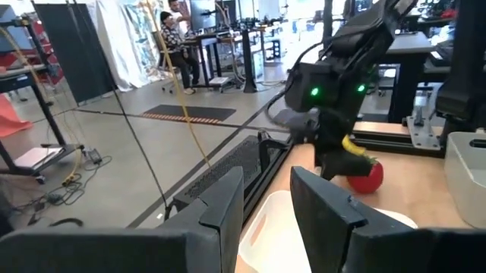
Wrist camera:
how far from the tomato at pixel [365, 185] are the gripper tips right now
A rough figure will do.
42 centimetres
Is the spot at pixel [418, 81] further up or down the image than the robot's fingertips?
up
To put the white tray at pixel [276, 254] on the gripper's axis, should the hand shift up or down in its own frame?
down
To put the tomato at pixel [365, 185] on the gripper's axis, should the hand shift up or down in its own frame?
down
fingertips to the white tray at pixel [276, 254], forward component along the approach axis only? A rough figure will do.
19 centimetres
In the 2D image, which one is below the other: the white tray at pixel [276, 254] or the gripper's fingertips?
the white tray at pixel [276, 254]
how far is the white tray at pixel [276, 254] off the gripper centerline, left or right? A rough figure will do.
4 centimetres right
